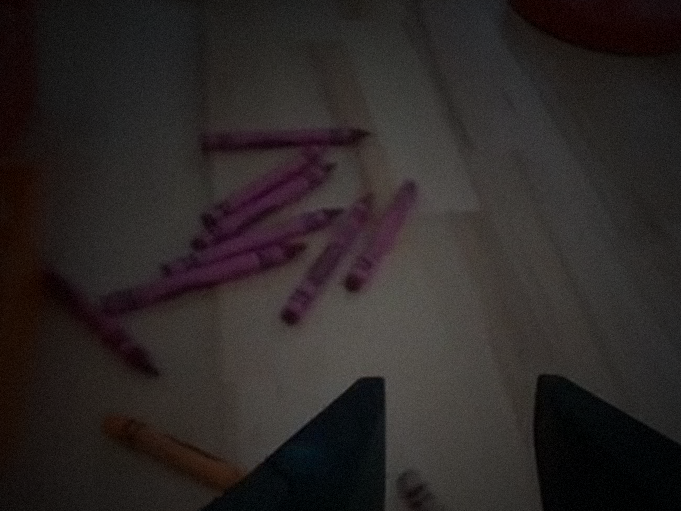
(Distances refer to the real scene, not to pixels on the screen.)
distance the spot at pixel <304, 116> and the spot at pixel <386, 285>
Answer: About 13.7 cm.
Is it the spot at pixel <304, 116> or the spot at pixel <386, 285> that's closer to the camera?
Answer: Pretty sure it's the spot at pixel <386, 285>.
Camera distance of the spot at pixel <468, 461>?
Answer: 24.8 cm from the camera.
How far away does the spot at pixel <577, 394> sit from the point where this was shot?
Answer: I'd say 9.3 cm.
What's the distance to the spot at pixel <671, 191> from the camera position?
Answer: 37.6 cm from the camera.
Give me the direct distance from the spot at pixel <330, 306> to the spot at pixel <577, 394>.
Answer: About 20.9 cm, straight-line.
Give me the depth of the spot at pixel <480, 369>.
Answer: It's roughly 27.9 cm from the lens.
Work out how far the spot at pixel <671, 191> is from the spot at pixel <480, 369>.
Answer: ~18.3 cm
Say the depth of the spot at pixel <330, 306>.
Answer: I'd say 29.9 cm.
